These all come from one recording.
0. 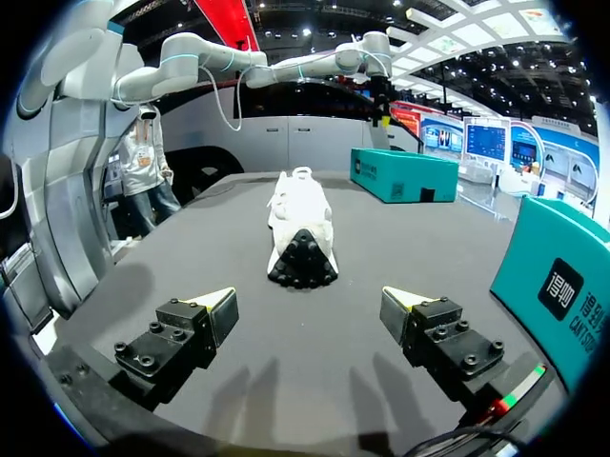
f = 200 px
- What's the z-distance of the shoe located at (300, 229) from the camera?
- About 22.5 cm
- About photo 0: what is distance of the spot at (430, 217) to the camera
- About 45.3 cm
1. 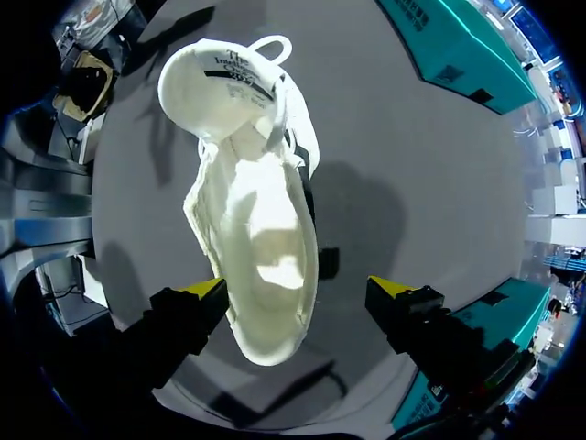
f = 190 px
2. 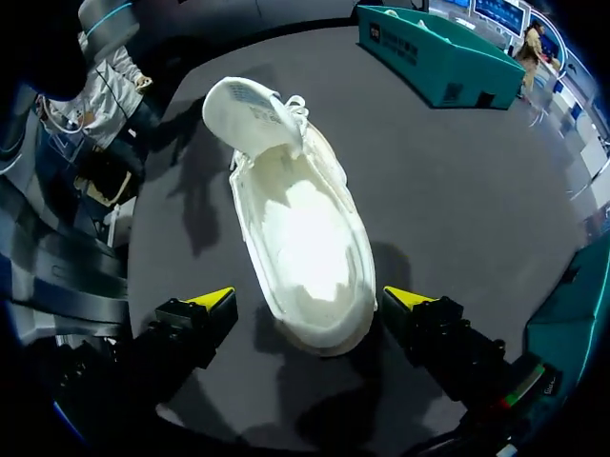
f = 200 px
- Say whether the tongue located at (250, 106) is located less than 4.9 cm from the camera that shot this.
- No
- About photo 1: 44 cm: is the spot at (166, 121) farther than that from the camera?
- No
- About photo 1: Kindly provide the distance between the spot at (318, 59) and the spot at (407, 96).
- About 14.3 cm
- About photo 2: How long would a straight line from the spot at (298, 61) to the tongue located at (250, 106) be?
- About 44.2 cm
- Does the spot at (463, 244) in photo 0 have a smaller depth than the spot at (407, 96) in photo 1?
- No
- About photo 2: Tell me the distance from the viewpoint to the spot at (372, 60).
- About 36.8 cm
